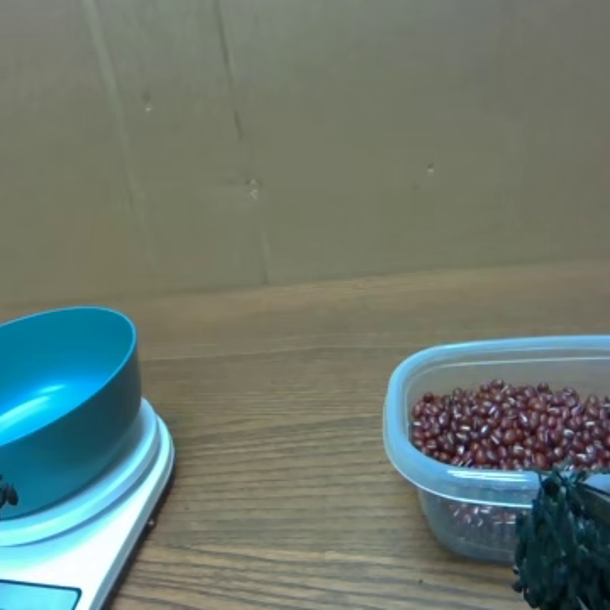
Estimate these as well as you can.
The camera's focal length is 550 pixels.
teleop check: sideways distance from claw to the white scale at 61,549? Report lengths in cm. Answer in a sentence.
The side-to-side move that centers the gripper on the white scale at 61,549 is 11.7 cm left.
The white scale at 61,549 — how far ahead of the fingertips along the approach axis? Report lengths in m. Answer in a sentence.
Projected onto the approach axis, the distance from the fingertips to the white scale at 61,549 comes to 0.150 m.
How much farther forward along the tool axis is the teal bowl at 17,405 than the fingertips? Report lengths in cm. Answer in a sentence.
To be level with the teal bowl at 17,405, the gripper must still advance 26.9 cm.
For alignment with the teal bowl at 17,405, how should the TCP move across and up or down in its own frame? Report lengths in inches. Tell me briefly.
You'd move 7.4 in left and 6.7 in down.
